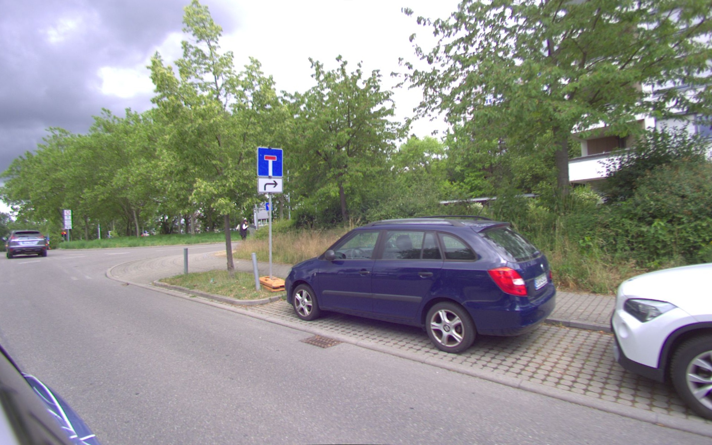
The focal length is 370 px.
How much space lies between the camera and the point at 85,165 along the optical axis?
3929 cm

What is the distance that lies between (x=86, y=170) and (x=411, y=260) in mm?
48133

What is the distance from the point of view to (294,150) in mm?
12504

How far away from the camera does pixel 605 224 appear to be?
23.8 ft

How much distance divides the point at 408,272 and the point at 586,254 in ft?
13.9

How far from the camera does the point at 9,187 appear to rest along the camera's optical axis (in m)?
48.5

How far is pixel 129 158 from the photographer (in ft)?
132

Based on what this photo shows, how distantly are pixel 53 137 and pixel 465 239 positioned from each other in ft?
178

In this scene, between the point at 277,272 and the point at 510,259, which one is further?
the point at 277,272

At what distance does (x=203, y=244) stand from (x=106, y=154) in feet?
58.3

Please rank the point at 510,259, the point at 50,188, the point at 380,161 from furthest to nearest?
the point at 50,188 → the point at 380,161 → the point at 510,259

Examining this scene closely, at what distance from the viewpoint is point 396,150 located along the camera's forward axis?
1377cm

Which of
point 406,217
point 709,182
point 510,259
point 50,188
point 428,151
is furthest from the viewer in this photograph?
point 428,151

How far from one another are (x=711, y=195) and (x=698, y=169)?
0.94m

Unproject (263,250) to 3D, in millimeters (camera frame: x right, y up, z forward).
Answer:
(-3388, -1087, 14362)

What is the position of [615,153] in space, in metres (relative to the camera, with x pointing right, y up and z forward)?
(5.87, 1.46, 8.18)

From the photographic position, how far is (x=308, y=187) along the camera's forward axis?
1268 centimetres

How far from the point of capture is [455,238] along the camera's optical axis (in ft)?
14.2

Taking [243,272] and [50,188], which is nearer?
[243,272]

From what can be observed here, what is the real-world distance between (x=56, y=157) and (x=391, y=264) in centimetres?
5126

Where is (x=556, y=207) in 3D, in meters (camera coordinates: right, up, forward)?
(4.51, 0.29, 8.09)

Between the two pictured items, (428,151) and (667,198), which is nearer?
(667,198)

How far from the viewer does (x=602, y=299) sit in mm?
5996
